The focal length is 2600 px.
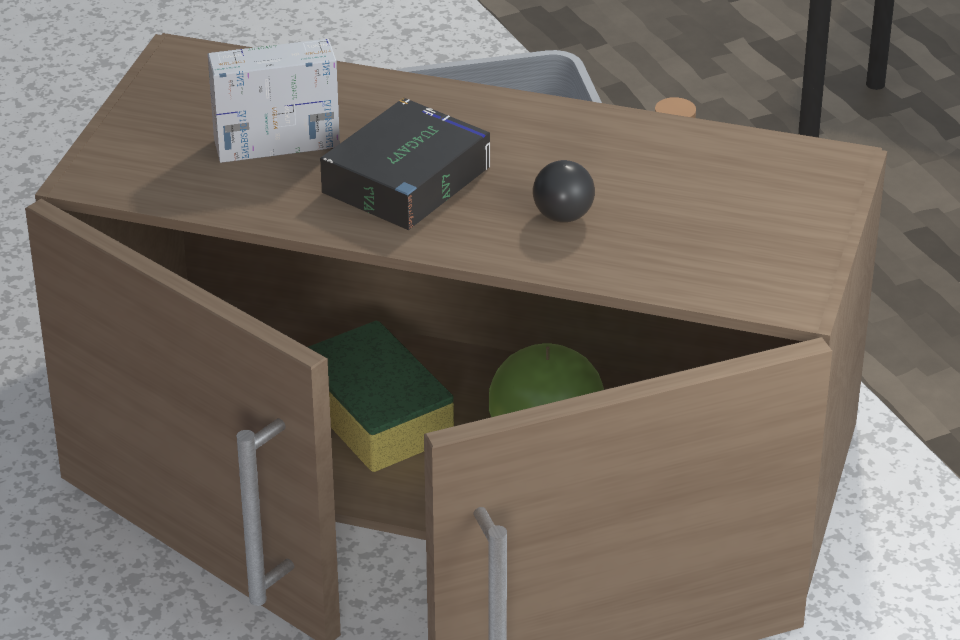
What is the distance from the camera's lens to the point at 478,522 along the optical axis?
5.003 ft

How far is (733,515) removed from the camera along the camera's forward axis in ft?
5.294

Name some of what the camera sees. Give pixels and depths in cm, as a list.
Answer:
- box (274, 100): 169.5 cm

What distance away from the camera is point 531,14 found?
13.176 ft

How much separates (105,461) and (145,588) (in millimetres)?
94

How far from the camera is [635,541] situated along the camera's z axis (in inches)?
62.81

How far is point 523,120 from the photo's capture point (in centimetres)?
175.6

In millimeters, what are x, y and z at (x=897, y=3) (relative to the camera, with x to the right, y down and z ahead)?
(650, -493, 4040)

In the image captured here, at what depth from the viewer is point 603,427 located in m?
1.528

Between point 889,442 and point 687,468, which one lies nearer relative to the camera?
point 687,468

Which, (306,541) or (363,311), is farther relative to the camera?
(363,311)

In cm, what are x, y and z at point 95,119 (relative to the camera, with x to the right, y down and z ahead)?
(-26.0, -13.6, 175.7)

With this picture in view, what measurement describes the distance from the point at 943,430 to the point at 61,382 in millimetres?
1710

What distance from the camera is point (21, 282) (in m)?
2.004

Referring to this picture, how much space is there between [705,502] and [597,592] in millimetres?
88

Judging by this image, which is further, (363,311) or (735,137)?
(363,311)

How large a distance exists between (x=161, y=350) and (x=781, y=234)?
40.1 cm

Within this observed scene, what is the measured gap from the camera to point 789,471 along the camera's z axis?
1608 millimetres
